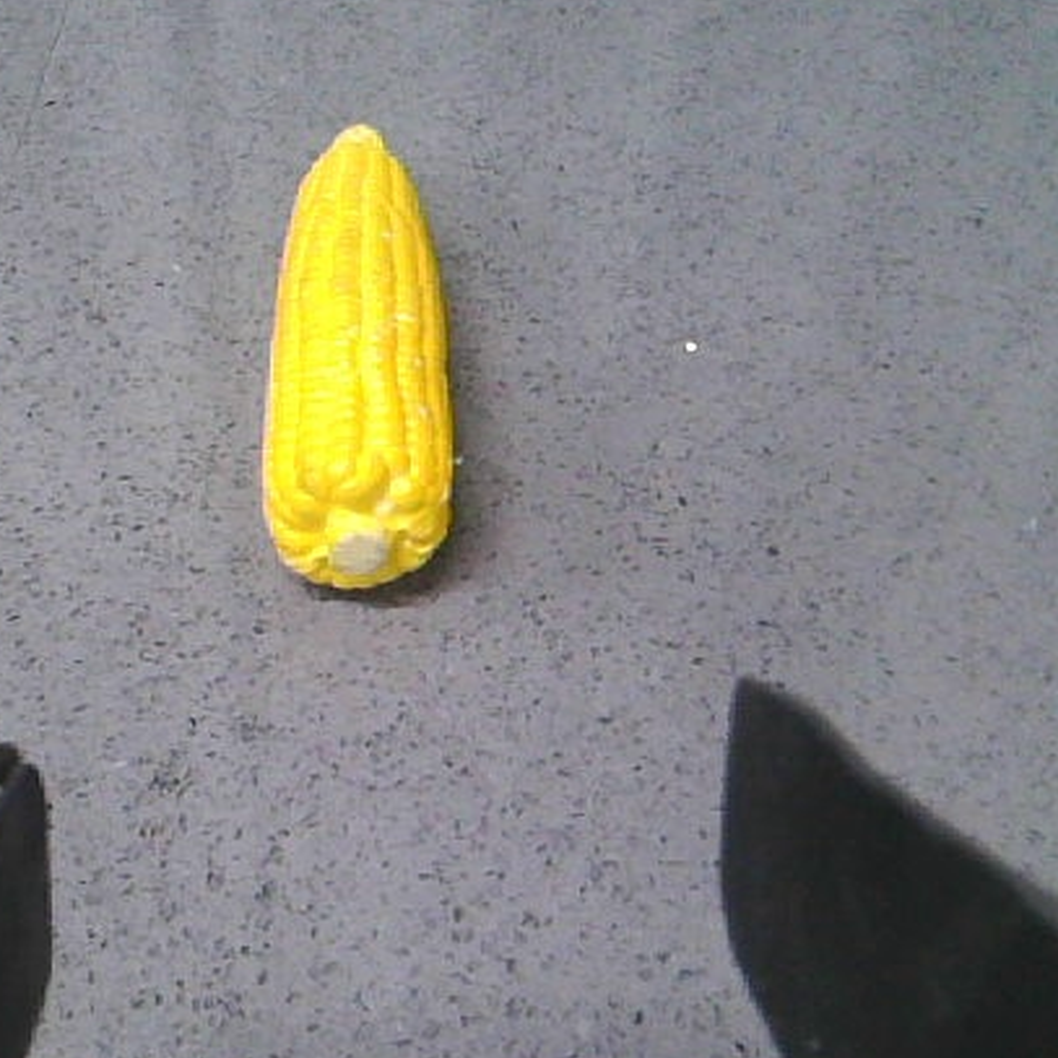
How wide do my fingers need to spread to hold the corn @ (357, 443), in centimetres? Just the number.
4.4
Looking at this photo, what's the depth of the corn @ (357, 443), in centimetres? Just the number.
29.8
